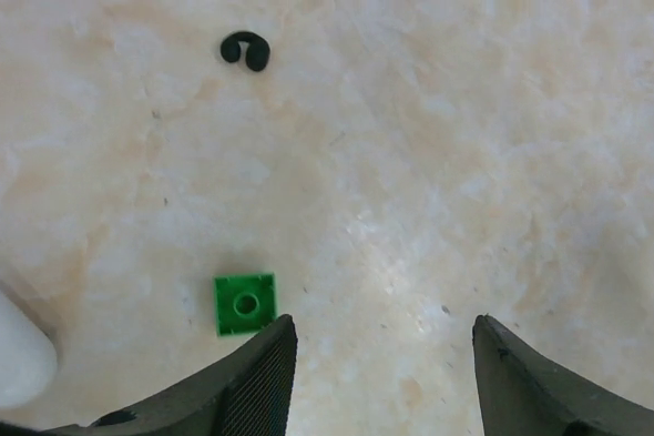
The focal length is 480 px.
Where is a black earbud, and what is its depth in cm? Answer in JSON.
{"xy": [258, 49], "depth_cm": 26.8}
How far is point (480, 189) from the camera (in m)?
0.325
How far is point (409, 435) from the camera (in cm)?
30.7
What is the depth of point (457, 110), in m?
0.320
